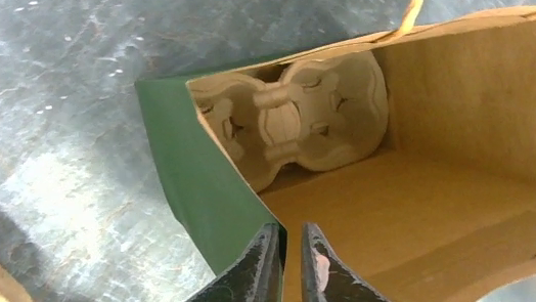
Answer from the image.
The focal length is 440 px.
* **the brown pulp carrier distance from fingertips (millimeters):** 261
